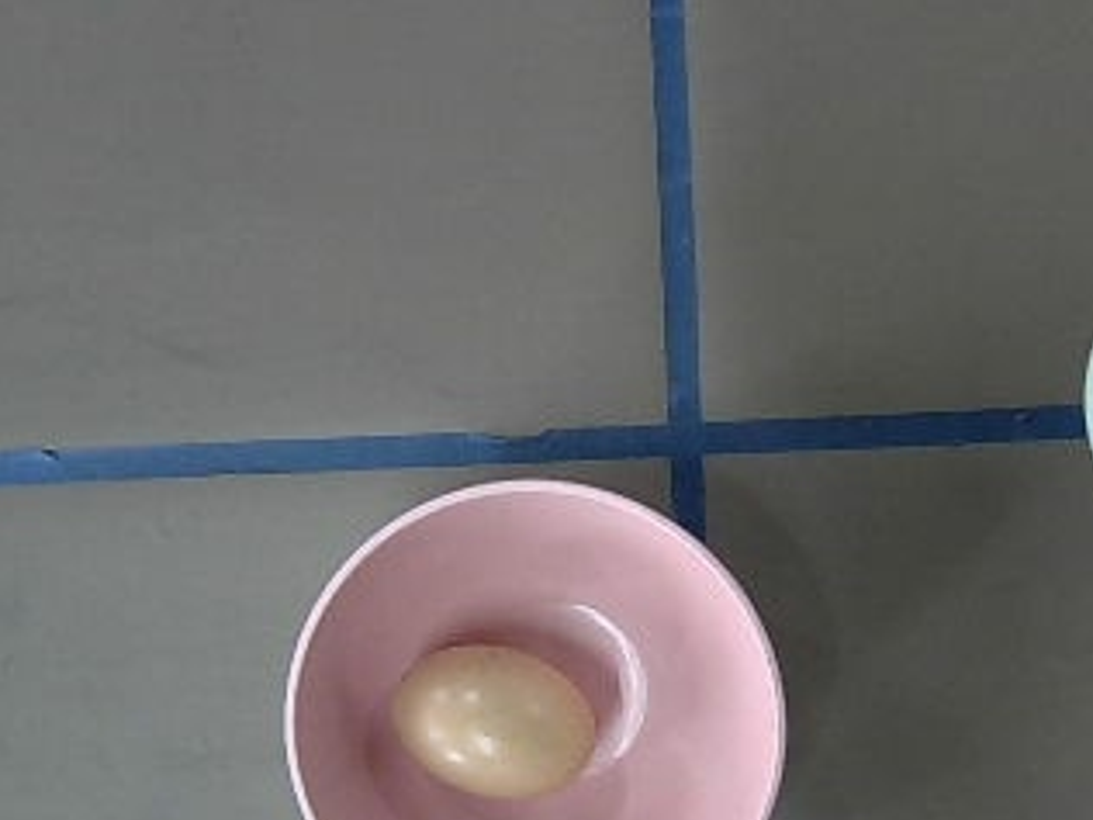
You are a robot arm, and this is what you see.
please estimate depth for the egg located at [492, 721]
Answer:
About 44.5 cm
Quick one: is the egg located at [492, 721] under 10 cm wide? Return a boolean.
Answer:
True
